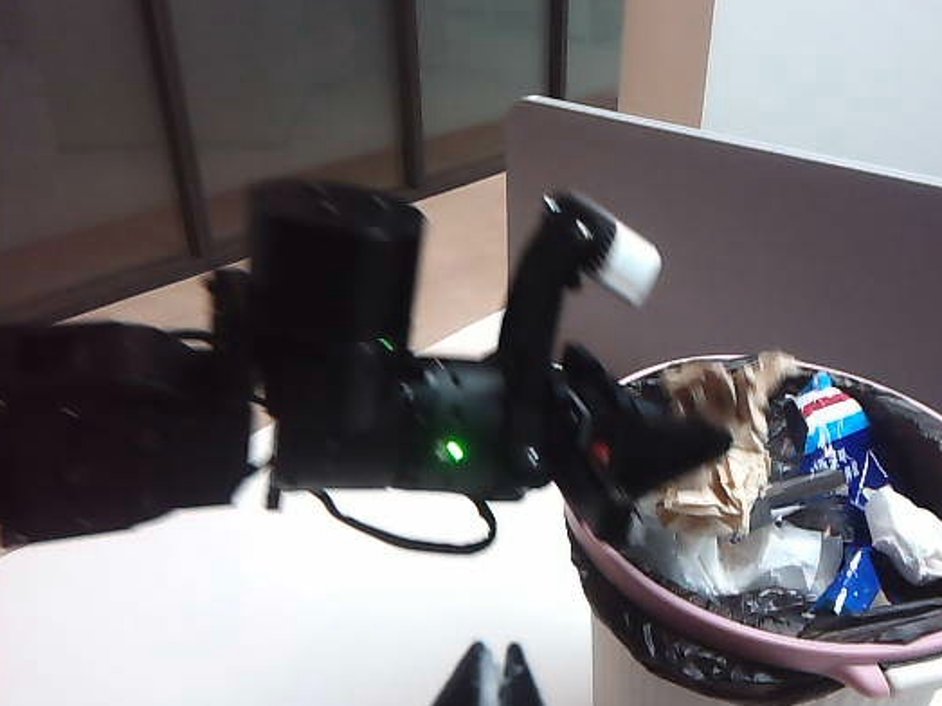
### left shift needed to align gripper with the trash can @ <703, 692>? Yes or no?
no

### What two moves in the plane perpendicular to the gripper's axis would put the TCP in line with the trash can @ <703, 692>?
It's 6.7 centimeters right and 24.8 centimeters down in the gripper's frame.

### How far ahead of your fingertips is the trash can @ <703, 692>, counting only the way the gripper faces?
Close to 17.2 centimeters.

